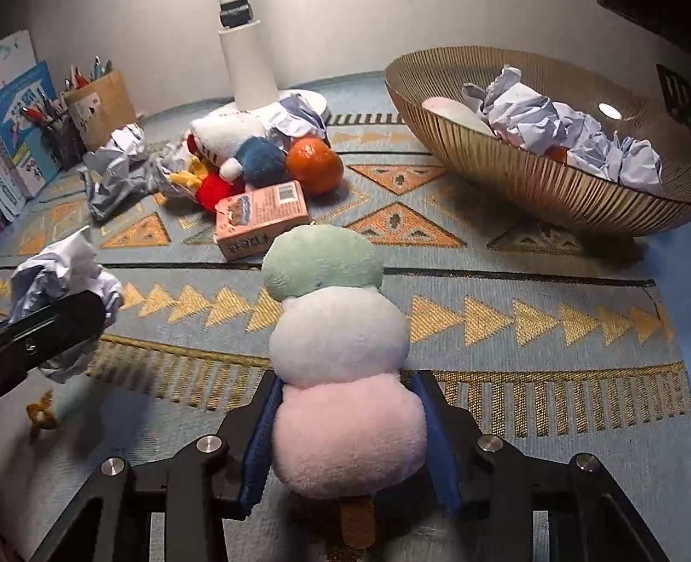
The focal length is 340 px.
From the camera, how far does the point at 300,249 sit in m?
0.134

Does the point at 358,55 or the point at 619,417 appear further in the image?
the point at 358,55

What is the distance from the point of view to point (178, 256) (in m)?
0.211

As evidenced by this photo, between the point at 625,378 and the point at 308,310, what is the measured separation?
15.8 centimetres

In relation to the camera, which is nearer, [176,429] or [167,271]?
[176,429]

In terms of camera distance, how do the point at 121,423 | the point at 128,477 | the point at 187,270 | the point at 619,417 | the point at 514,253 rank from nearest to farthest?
1. the point at 128,477
2. the point at 619,417
3. the point at 121,423
4. the point at 514,253
5. the point at 187,270

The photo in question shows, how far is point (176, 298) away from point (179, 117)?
361mm

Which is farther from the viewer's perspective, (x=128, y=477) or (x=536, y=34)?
(x=536, y=34)

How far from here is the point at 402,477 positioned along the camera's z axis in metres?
0.089

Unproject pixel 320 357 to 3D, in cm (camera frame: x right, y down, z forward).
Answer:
(-0.8, 2.5, 10.7)

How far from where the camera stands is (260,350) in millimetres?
158

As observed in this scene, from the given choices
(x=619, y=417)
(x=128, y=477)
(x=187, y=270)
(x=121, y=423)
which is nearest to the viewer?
(x=128, y=477)

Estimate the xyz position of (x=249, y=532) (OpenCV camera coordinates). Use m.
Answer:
(-0.038, 0.099, 0.102)

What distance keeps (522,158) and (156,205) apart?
0.279m

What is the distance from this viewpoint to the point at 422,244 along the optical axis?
192 millimetres

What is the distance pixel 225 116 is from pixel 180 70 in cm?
26.7

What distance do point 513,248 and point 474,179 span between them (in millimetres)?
47

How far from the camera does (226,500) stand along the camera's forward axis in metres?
0.061

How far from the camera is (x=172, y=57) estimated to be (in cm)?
34.8

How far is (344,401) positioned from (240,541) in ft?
0.257

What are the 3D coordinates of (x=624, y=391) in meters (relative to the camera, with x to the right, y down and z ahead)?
(0.137, 0.053, 0.116)

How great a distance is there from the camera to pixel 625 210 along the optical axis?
112mm

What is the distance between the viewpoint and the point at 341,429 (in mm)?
90
